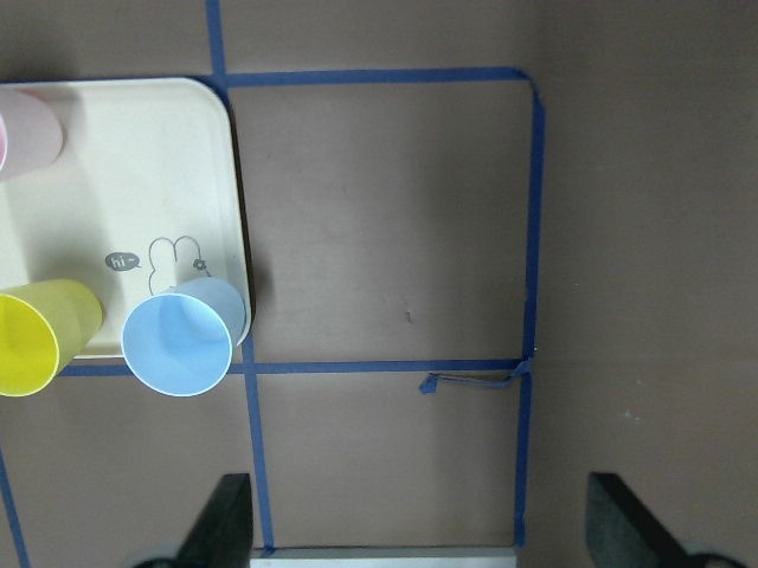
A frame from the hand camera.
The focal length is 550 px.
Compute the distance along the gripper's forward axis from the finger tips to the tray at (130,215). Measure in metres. Approx. 0.288 m
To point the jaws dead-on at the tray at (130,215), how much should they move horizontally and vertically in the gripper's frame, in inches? 8.5 in to the left, 3.2 in up
